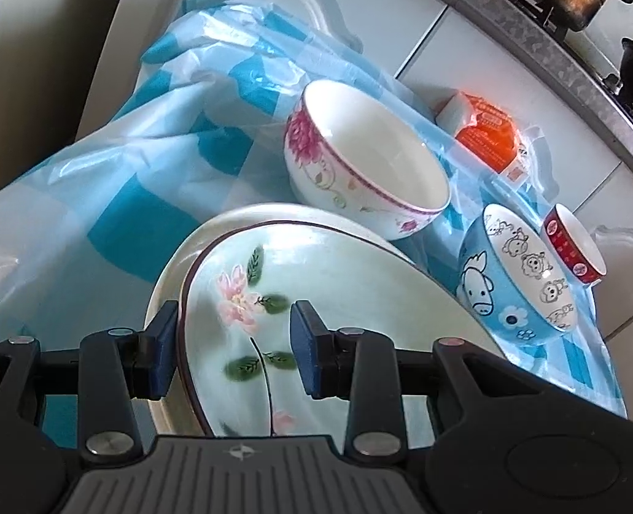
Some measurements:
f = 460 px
> Which sits closer to the camera, point <585, 201> or point <518, 273>, in this frame? Answer in a sentence.
Point <518, 273> is the nearer one.
> Which sits closer to the camera, point <109, 346> or point <376, 435>, in this frame? Answer in a sentence.
Point <376, 435> is the nearer one.
> Which sits closer to the camera, point <562, 282> or point <444, 384>, in this frame? Answer in a sentence.
Point <444, 384> is the nearer one.
> what is distance of point <364, 218> to the camera
Tell me briefly.
Maybe 26.3 centimeters.
> What is the Euclidean distance between point <364, 218> and point <585, 201>? Tell me briefly.
Somewhere around 59.9 centimeters.
